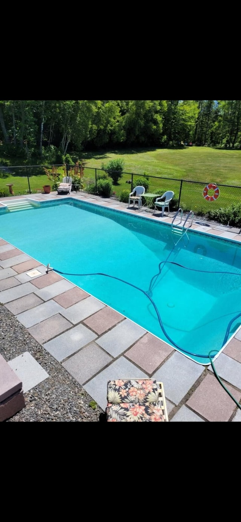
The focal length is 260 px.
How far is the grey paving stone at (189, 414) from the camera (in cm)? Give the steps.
Edges: (170, 420), (204, 420)
True span ≈ 31.6 cm
Apparent span = 204 − 170 = 34 px
Depth = focal length × true span / apparent span = 260 × 31.6 / 34 = 241.6 cm
